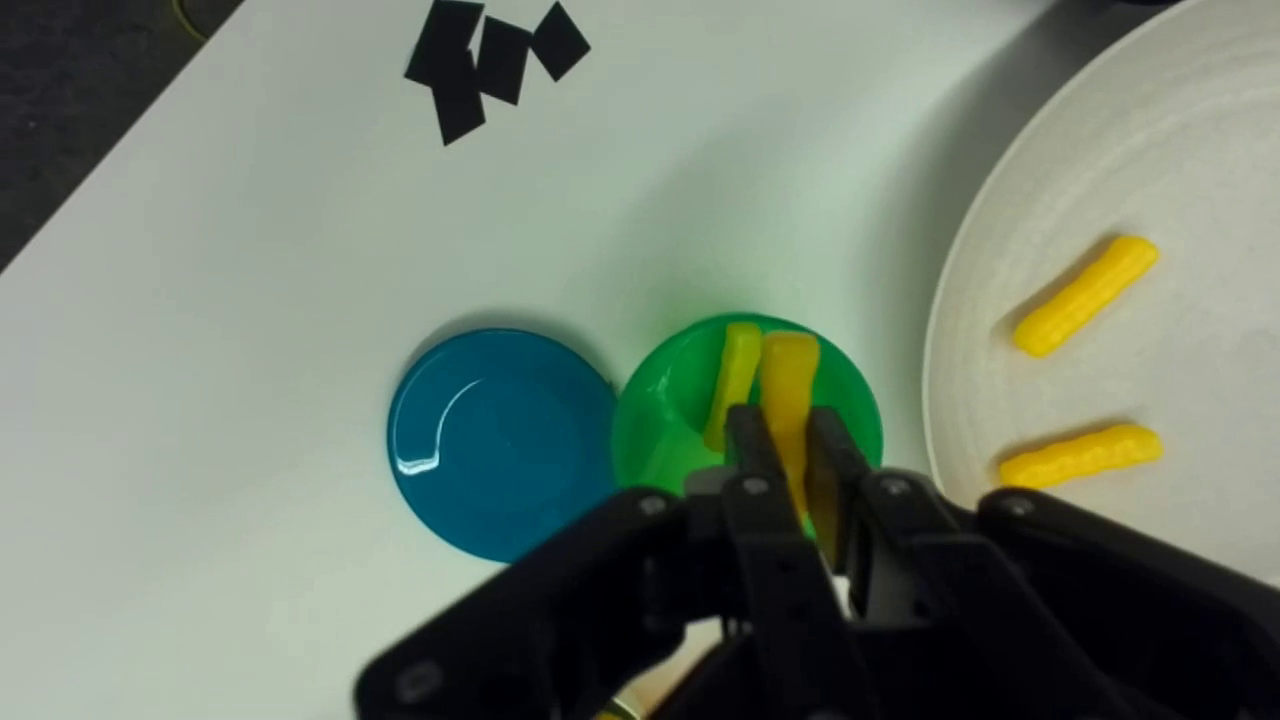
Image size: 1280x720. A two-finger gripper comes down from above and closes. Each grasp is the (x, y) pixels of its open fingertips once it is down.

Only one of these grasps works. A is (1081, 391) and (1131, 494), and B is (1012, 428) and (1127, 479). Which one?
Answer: A

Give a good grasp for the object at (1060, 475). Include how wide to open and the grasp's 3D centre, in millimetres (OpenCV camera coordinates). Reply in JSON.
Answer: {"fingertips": [[1063, 409], [1079, 493]], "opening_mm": 35, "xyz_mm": [161, 34, 276]}

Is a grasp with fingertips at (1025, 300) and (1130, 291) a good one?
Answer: No

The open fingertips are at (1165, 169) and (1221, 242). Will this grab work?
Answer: No

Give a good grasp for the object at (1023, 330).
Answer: [[1045, 260], [1109, 330]]

